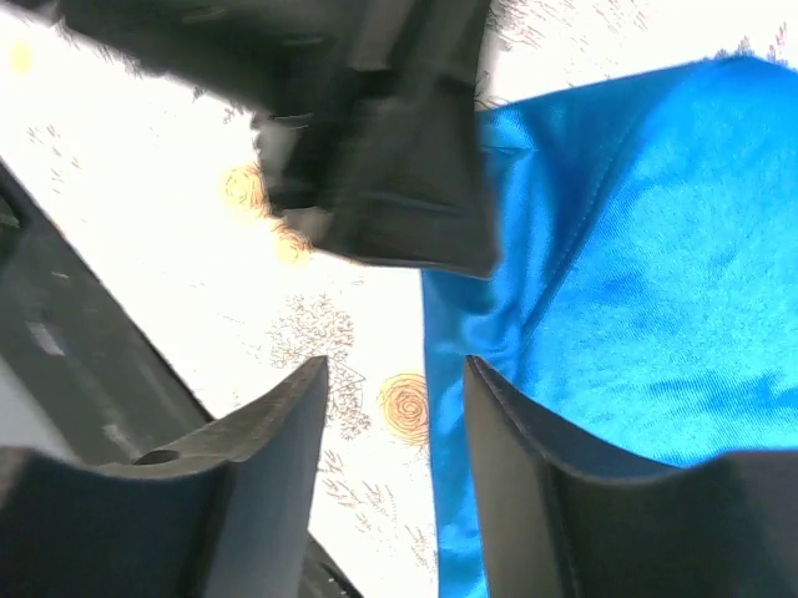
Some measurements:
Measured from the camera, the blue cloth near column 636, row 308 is 8.2 inches away.
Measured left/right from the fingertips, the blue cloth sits 4.0 inches right.
